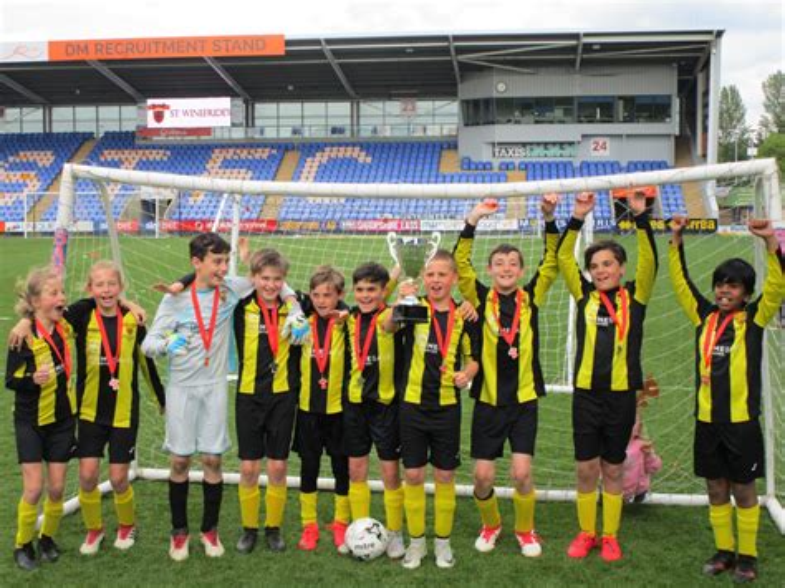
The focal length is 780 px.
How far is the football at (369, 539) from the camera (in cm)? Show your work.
Opposite edges: (366, 517), (366, 561)
Real size ≈ 21.2 cm
Apparent size = 561 - 517 = 44 px
Distance from the camera = focal length · real size / apparent size = 780 · 21.2 / 44 = 375.8 cm
